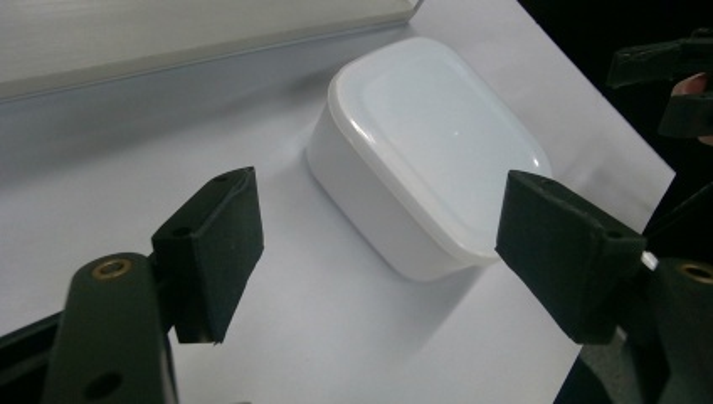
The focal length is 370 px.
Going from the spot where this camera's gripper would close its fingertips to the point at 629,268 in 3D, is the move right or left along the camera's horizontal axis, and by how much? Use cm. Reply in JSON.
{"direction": "right", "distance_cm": 4.9}

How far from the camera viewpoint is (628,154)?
42.6 centimetres

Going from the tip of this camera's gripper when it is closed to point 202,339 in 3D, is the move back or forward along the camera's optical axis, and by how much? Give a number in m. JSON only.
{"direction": "back", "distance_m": 0.035}

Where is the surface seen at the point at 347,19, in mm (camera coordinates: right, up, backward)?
(-7, 142, -282)

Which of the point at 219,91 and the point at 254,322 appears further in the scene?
the point at 219,91

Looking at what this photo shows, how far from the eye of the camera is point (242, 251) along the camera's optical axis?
8.8 cm

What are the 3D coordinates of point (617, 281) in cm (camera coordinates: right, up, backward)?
(5.3, -1.6, -7.3)

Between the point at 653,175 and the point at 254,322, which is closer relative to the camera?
the point at 254,322

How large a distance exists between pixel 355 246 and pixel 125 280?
0.155 meters

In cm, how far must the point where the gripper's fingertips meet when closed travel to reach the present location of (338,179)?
9.5

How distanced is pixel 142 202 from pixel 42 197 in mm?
38

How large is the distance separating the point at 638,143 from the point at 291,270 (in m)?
0.480

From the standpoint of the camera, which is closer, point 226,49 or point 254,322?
point 254,322

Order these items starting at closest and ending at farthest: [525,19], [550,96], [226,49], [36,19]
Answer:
[36,19]
[226,49]
[550,96]
[525,19]

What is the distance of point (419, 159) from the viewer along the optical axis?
0.177 m

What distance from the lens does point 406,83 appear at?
0.199 m

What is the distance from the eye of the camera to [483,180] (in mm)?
191

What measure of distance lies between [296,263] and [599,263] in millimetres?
147

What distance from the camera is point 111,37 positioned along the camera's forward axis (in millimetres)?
190

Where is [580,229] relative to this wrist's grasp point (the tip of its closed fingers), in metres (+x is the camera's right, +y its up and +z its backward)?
(0.043, -0.010, 0.031)

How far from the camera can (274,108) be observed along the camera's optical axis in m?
0.231

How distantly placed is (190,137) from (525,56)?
1.269ft

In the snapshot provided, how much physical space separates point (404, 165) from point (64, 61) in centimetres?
17.1

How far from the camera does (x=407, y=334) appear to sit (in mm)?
202

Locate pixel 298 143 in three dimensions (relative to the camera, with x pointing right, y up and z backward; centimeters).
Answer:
(-3.6, 3.6, -22.7)

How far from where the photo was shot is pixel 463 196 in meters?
0.179

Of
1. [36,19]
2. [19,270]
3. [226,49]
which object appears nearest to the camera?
[19,270]
